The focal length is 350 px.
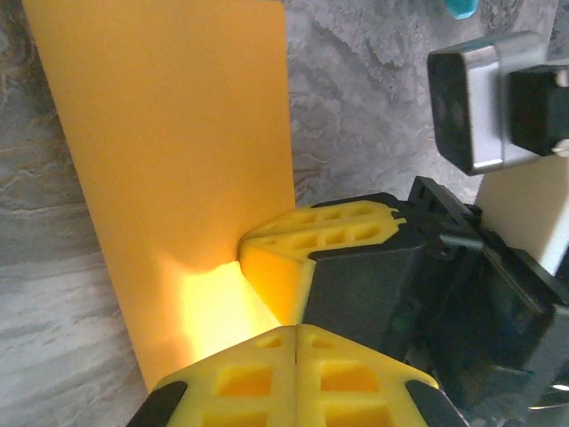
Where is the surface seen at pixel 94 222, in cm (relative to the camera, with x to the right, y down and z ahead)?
(-5.9, 0.3, 10.5)

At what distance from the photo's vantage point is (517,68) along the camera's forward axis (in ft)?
0.327

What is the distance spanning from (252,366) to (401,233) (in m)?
0.075

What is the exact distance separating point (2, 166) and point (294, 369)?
3.40 inches

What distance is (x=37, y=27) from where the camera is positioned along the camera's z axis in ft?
0.273

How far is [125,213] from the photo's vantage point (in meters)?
0.110

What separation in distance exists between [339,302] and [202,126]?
78 millimetres

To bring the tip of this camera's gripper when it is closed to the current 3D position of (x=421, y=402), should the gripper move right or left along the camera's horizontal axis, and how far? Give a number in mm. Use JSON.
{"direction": "right", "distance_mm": 20}

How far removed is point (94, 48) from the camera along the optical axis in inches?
3.63

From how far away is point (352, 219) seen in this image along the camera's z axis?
0.140 meters

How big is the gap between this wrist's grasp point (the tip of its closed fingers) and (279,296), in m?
0.038

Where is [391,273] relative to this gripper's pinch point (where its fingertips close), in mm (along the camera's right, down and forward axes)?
(33, -15, 25)

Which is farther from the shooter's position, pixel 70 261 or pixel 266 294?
pixel 266 294

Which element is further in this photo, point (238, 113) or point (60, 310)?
point (238, 113)

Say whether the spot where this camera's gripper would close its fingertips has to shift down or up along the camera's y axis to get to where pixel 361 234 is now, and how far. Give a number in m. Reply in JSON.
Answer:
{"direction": "up", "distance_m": 0.027}

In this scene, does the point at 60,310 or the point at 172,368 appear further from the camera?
the point at 172,368

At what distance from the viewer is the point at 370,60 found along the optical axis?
0.595 ft

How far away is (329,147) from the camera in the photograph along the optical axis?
0.578 ft

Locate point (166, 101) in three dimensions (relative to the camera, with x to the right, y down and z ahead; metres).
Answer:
(-0.039, -0.036, 0.110)

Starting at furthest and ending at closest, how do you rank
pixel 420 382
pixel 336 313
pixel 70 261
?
pixel 336 313 > pixel 70 261 > pixel 420 382

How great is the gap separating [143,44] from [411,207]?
115 mm

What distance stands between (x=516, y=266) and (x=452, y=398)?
49 millimetres

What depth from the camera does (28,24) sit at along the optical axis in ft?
0.273

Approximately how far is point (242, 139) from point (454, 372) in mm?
112

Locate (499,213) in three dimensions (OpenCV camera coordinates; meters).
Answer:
(0.084, 0.000, 0.137)

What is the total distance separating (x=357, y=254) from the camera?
116 millimetres

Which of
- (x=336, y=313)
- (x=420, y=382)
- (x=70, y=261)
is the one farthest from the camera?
(x=336, y=313)
